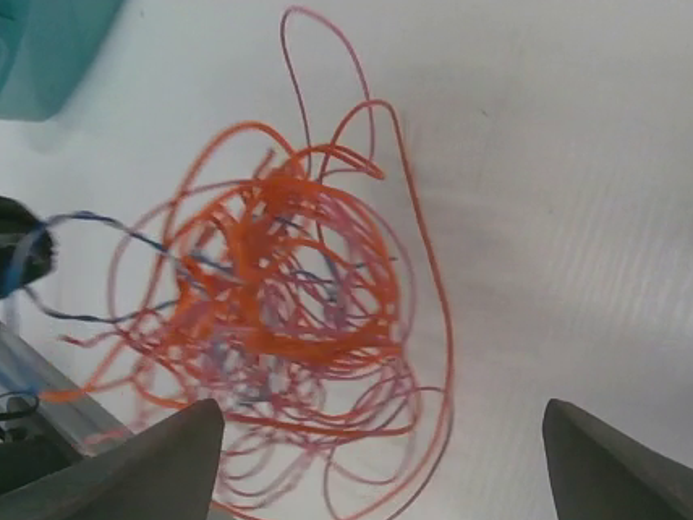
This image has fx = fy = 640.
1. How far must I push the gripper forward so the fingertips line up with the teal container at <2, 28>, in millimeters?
Roughly 304 mm
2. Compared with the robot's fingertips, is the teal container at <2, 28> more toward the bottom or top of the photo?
Top
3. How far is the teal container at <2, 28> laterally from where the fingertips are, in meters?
Left: 0.233 m
